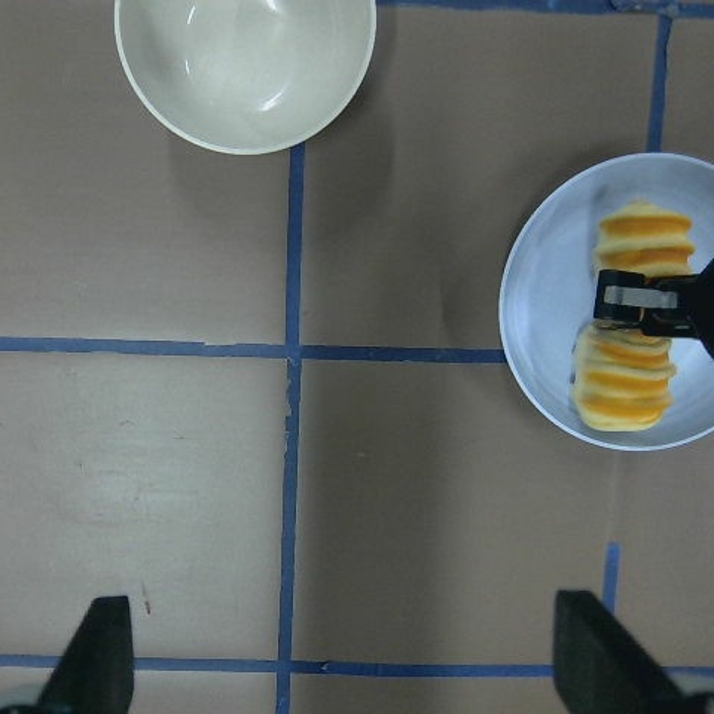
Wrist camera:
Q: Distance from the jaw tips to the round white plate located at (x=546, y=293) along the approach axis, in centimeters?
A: 33.5 cm
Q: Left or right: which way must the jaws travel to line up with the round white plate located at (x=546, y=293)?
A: Right
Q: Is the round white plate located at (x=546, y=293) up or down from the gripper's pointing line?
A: Up
